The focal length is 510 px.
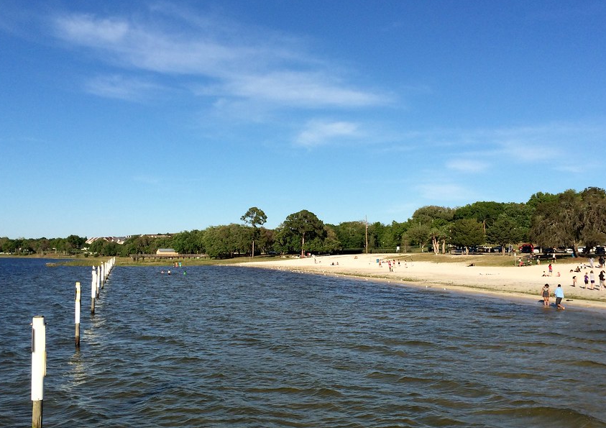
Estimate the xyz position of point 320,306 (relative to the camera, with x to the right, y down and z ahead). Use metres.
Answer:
(1.31, 6.95, 38.39)

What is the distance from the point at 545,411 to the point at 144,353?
1504cm

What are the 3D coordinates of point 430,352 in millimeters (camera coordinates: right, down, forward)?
(5074, 5504, 20097)

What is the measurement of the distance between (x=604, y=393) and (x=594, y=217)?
60343 mm

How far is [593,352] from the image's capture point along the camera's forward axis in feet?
64.7

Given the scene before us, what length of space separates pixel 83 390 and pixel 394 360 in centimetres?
1044

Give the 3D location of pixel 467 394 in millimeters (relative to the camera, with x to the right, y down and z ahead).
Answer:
(4615, 5060, 14207)

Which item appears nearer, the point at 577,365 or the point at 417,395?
the point at 417,395

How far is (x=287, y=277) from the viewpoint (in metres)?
78.4

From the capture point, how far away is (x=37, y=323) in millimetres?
10860

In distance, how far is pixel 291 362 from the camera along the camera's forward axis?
18423mm

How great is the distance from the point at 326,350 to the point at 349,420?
28.1ft

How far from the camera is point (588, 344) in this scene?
837 inches

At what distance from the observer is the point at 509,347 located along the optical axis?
832 inches

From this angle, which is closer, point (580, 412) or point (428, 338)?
point (580, 412)

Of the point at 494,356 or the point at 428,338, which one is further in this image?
the point at 428,338

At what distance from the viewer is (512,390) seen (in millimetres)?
14581

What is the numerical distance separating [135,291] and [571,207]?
5872 centimetres

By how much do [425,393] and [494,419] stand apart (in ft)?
7.93

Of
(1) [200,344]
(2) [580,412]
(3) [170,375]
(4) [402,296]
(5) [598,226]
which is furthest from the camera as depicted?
(5) [598,226]

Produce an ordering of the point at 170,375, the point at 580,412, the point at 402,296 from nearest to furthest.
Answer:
the point at 580,412 → the point at 170,375 → the point at 402,296

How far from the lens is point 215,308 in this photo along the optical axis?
37690 mm

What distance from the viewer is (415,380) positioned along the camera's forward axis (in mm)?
15727
